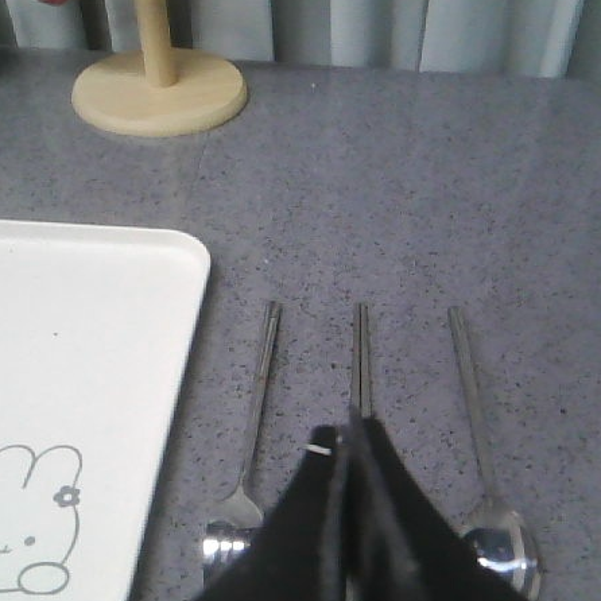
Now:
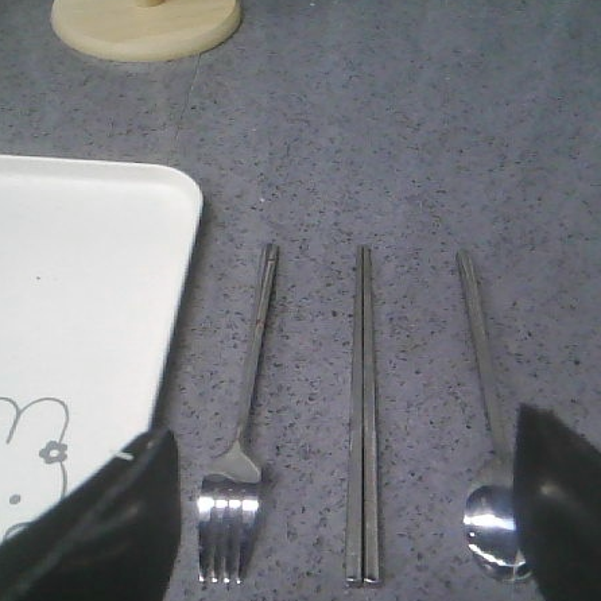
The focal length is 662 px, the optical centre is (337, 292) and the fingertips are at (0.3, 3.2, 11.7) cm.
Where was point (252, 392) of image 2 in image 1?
[255, 440]
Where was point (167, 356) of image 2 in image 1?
[176, 406]
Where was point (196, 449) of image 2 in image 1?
[201, 493]
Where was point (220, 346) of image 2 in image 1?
[225, 397]
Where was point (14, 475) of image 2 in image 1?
[29, 517]
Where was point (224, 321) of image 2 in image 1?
[229, 373]
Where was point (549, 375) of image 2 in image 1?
[537, 423]
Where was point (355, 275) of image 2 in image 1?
[352, 330]
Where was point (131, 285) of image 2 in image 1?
[142, 340]
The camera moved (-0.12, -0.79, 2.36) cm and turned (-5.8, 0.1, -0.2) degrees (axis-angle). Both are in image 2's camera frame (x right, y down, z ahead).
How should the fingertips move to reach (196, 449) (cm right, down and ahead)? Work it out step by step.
Match in image 1: (201, 493)
Lens distortion: small
Corrected for the turn = (201, 493) rotated by (5.8, -0.1, 0.2) degrees = (203, 421)
Parallax in y = 421 - 449 = -28 px
Pixels from centre = 421 - 292 = 129 px
Depth = (focal length * move down - pixels from centre * move ahead) / parallax = (662 * (-0.79) - 129 * 2.36) / (-28) = (-522.98 - 304.44) / (-28) = -827.42 / (-28) = 29.6 cm
Right of the camera = (x - centre x) * depth / focal length = (196 - 337) * 29.6 / 662 = -6.3 cm
Down from the camera = (y - centre y) * depth / focal length = (449 - 292) * 29.6 / 662 = 7.0 cm
Offset = (right, down, depth) - fingertips = (-6.3, 7.0, 29.6) - (0.3, 3.2, 11.7) = (-6.6, 3.8, 17.9) cm
Would closing now pinch that exact spot? no
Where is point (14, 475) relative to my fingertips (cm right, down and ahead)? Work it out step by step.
Match in image 1: (29, 517)
Lens distortion: small
Corrected for the turn = (29, 517) rotated by (5.8, -0.1, 0.2) degrees = (36, 444)
Parallax in y = 444 - 475 = -31 px
Pixels from centre = 444 - 292 = 152 px
Depth = (focal length * move down - pixels from centre * move ahead) / parallax = (662 * (-0.79) - 152 * 2.36) / (-31) = (-522.98 - 358.72) / (-31) = -881.7 / (-31) = 28.4 cm
Right of the camera = (x - centre x) * depth / focal length = (14 - 337) * 28.4 / 662 = -13.9 cm
Down from the camera = (y - centre y) * depth / focal length = (475 - 292) * 28.4 / 662 = 7.9 cm
Offset = (right, down, depth) - fingertips = (-13.9, 7.9, 28.4) - (0.3, 3.2, 11.7) = (-14.2, 4.7, 16.7) cm
Would closing now pinch that exact spot? no
